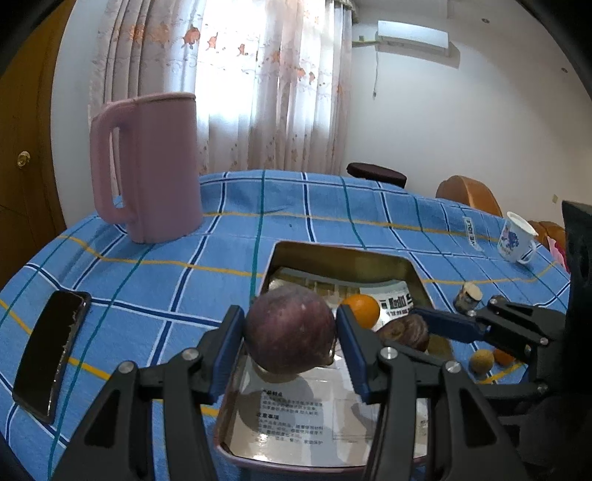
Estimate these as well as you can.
- Tell me the width of the round purple passion fruit in the real world. Answer in m. A rough figure will do. Number only.
= 0.05
- Looking at this photo, is the round purple passion fruit or the dark stool located at [356, 169] farther from where the picture was taken?
= dark stool
